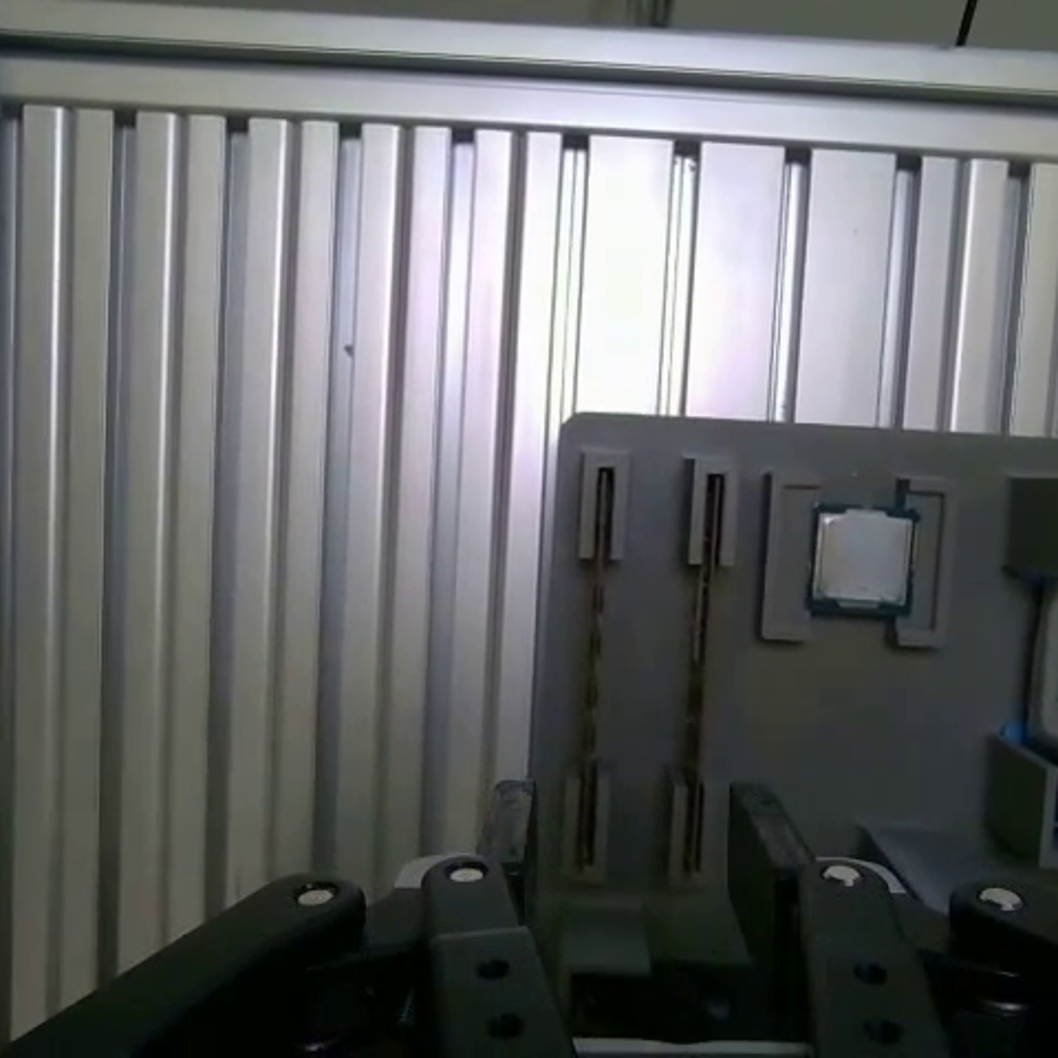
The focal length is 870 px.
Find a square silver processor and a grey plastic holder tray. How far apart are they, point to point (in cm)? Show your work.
Square silver processor: pixel (862, 571), depth ≈ 29.3 cm
Grey plastic holder tray: pixel (867, 717), depth ≈ 30.8 cm
Gap in the image plane ≈ 5.3 cm
Depth gap = 30.8 − 29.3 = 1.5 cm
Total distance = √(gap in the image plane² + depth gap²) = √(5.3² + 1.5²) = 5.5 cm
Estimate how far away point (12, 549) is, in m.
0.313
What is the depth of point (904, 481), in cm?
29.7
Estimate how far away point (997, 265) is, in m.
0.305
